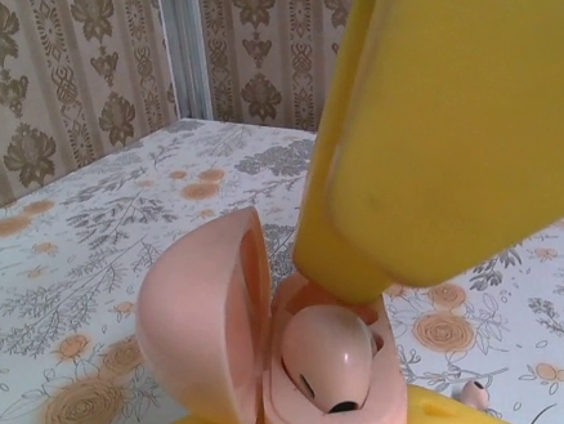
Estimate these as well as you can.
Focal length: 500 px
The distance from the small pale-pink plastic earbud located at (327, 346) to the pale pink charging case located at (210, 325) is 16mm.
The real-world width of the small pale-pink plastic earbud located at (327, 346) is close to 13mm.
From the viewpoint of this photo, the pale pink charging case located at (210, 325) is 60mm away.
